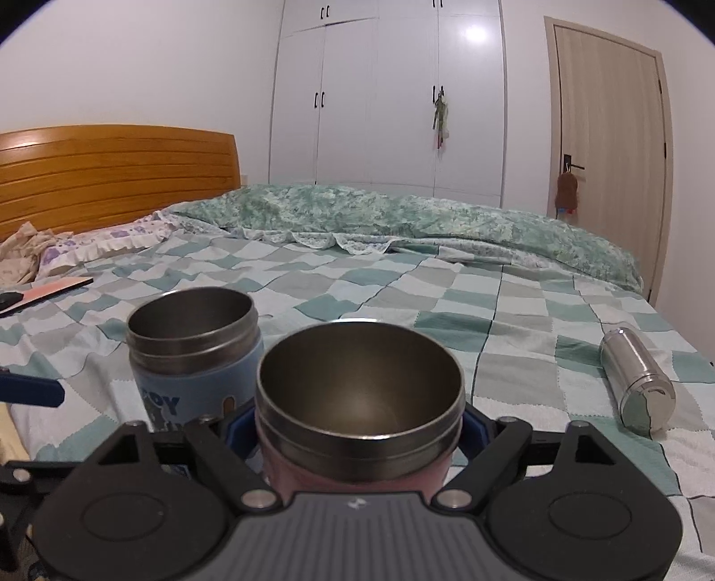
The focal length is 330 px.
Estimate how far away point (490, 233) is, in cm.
87.1
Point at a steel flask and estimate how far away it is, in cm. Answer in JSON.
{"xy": [637, 385], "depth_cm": 22.3}
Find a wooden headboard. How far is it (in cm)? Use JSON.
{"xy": [112, 179], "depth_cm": 113.9}
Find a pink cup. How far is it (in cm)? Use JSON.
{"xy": [358, 402], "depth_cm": 14.3}
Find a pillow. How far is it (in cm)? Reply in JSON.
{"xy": [103, 242], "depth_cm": 86.2}
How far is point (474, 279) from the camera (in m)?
0.71
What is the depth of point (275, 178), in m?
2.42
